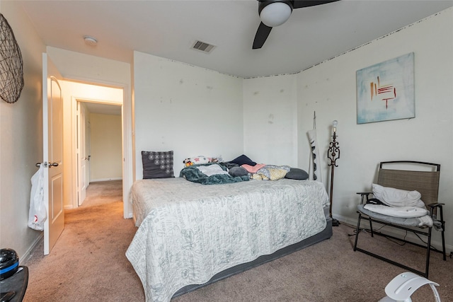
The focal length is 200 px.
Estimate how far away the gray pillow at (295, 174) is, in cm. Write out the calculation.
Edge pixels: (286, 174), (308, 176)
Actual size ≈ 29.0 cm
Size in the image = sqrt((308 - 286)^2 + (176 - 174)^2) = 22 px
Distance = focal length * actual size / size in the image = 200 * 29.0 / 22 = 263.6 cm
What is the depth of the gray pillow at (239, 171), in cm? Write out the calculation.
Edge pixels: (228, 172), (248, 172)
Actual size ≈ 25.6 cm
Size in the image = 248 - 228 = 20 px
Distance = focal length * actual size / size in the image = 200 * 25.6 / 20 = 256.0 cm
